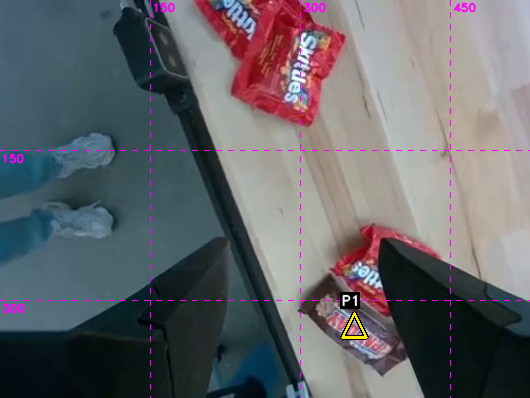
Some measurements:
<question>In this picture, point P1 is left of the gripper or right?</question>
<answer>right</answer>
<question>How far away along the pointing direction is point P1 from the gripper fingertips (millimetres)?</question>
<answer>150 mm</answer>
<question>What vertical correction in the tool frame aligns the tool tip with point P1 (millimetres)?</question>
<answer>down by 153 mm</answer>
